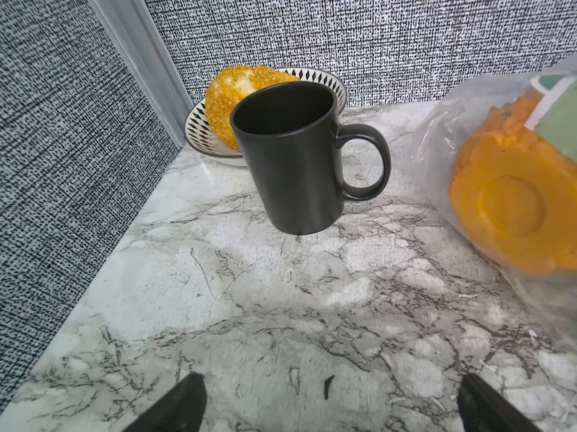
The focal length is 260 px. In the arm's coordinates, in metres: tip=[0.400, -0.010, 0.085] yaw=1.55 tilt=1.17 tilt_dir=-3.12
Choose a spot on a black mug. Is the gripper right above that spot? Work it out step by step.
Black mug: pixel (291, 134)
Going straight down, the gripper lands at: (340, 418)
Offset right in the picture ≈ -0.023 m
Offset up in the picture ≈ 0.142 m
Picture right, in the arm's axes = (cos(yaw), sin(yaw)) = (cos(1.55), sin(1.55)) = (0.021, 1.000)
Picture up, in the arm's axes = (-sin(yaw), cos(yaw)) = (-1.000, 0.021)
Move = offset right × picture right + offset up × picture up = -0.023 × (0.021, 1.000) + 0.142 × (-1.000, 0.021) = (-0.142, -0.020) m
Target = tip + move = (0.400, -0.010) + (-0.142, -0.020) = (0.258, -0.030) m
Distance to move = √((-0.142)² + (-0.020)²) = 0.143 m
Lined up (within 0.02 m)? 0.143 ≥ 0.02, so no
